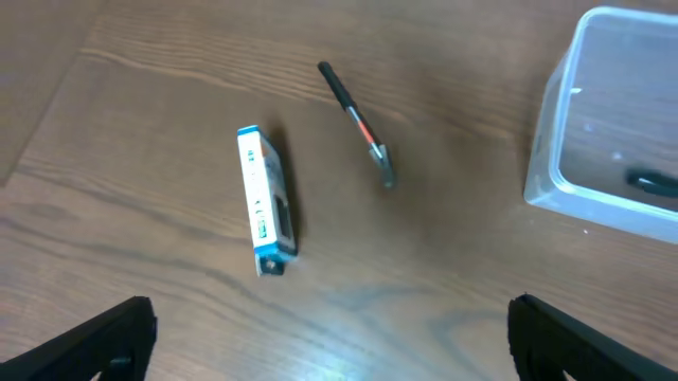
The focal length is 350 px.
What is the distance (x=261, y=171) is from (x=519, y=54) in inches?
13.71

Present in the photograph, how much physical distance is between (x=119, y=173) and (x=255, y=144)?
23.1cm

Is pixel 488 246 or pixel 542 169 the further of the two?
pixel 488 246

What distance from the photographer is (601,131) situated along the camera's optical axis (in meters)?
0.387

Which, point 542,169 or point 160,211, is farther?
point 160,211

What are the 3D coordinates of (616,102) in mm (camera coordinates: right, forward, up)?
(317, 393, 103)

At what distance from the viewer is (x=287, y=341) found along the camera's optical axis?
368 millimetres

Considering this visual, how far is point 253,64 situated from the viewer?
0.471 metres

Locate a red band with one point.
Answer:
(368,135)

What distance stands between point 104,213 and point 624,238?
60.4 centimetres

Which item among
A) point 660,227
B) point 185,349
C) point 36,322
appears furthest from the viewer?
point 36,322

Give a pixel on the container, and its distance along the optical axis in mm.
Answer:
[614, 139], 382 mm

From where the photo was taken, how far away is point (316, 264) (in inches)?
15.20

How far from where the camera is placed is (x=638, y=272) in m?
0.343

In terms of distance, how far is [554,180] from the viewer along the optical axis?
0.288 meters

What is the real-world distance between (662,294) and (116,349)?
1.488 ft

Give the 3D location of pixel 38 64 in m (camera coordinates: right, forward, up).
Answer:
(-0.463, 0.520, 0.195)

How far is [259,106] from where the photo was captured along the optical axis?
1.479ft

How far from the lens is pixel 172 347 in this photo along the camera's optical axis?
15.02 inches
